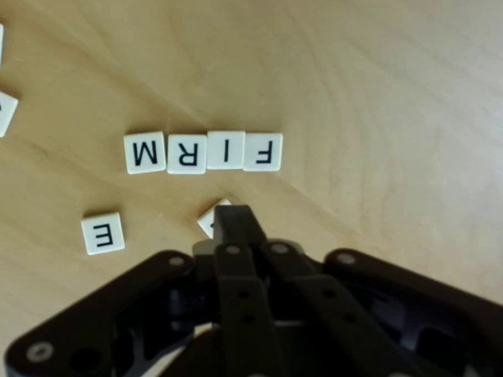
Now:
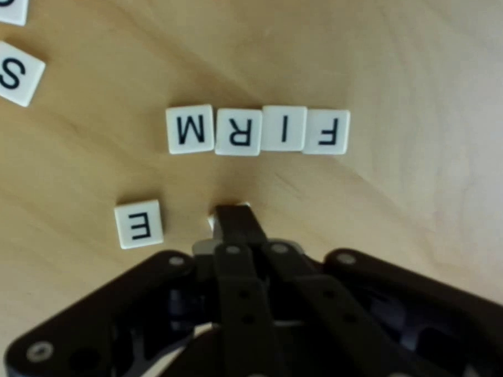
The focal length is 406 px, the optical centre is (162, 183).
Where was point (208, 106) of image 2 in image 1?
[160, 133]
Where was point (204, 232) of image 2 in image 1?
[159, 239]
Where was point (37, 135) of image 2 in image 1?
[13, 160]
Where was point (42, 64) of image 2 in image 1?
[15, 101]
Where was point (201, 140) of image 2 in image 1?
[154, 162]
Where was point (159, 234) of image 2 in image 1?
[121, 242]
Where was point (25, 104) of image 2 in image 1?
[1, 134]
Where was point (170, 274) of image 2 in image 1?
on the gripper
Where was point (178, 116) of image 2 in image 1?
[134, 142]
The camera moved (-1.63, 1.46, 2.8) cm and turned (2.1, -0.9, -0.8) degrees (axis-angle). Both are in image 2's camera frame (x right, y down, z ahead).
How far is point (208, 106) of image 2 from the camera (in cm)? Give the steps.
Match in image 1: (160, 133)
Lens distortion: small
With the camera's turn undone = (160, 133) rotated by (-2.1, 0.9, 0.8) degrees = (167, 148)
Disparity in y = 148 - 106 = 42 px
Pixels from centre = 148 - 183 = -35 px
Depth = (focal length · move down - pixels from centre · move ahead) / disparity = (406 · 1.46 - (-35) · 2.8) / 42 = (592.76 - (-98)) / 42 = 690.76 / 42 = 16.4 cm
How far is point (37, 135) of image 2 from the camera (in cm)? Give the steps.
Match in image 1: (13, 160)
Lens distortion: small
With the camera's turn undone = (13, 160) rotated by (-2.1, 0.9, 0.8) degrees = (21, 173)
Disparity in y = 173 - 135 = 38 px
Pixels from centre = 173 - 183 = -10 px
Depth = (focal length · move down - pixels from centre · move ahead) / disparity = (406 · 1.46 - (-10) · 2.8) / 38 = (592.76 - (-28)) / 38 = 620.76 / 38 = 16.3 cm
